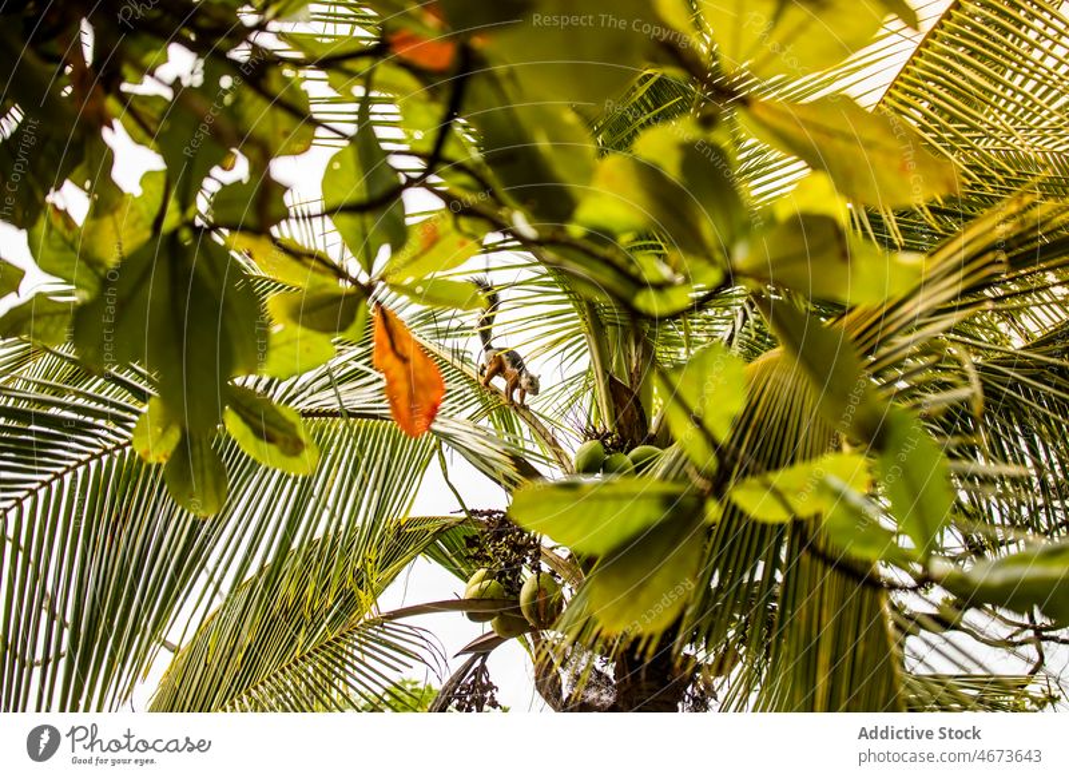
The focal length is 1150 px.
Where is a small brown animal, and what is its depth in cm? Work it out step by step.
Location: (503, 356)
Opposite edges: (476, 280), (523, 407)
Size in pixels = √((523 − 476)² + (407 − 280)²) = 135 px
Real size ≈ 41.1 cm
Distance = focal length × real size ÷ size in pixels = 1150 × 41.1 ÷ 135 = 350.1 cm
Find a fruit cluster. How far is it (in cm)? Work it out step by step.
Location: (529, 603)
Opposite edges: (464, 598), (563, 607)
Size in pixels = √((563 − 464)² + (607 − 598)²) = 99 px
Real size ≈ 29.1 cm
Distance = focal length × real size ÷ size in pixels = 1150 × 29.1 ÷ 99 = 338.0 cm
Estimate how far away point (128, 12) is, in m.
2.281
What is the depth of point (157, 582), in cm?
338.5
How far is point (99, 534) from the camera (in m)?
3.484
